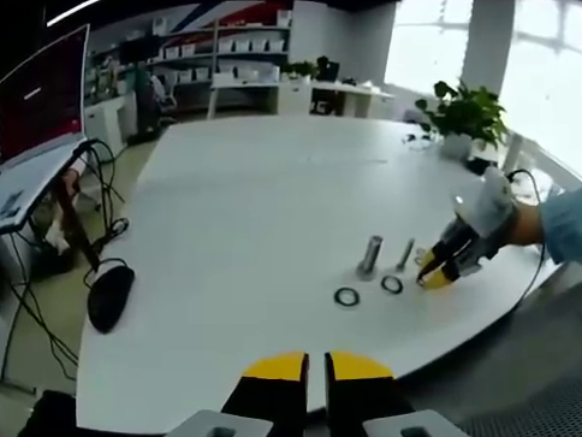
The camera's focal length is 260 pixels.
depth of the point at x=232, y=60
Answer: Seen from the camera, the point at x=232, y=60 lies at a depth of 434.9 cm.
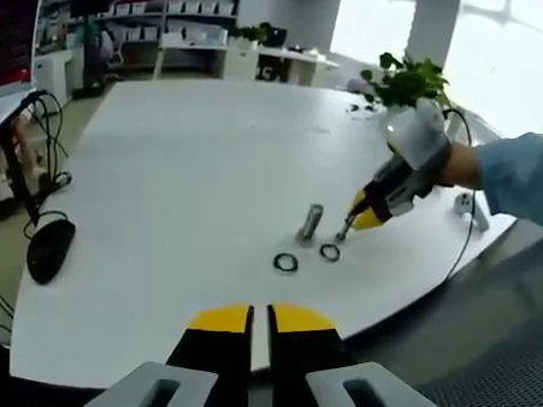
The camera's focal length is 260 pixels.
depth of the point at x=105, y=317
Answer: Seen from the camera, the point at x=105, y=317 lies at a depth of 23.3 cm.
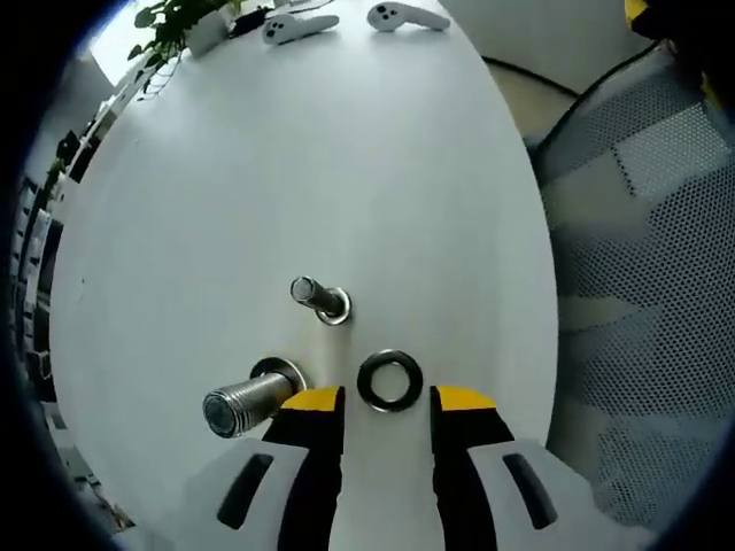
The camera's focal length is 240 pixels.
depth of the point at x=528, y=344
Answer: Seen from the camera, the point at x=528, y=344 lies at a depth of 13.5 cm.
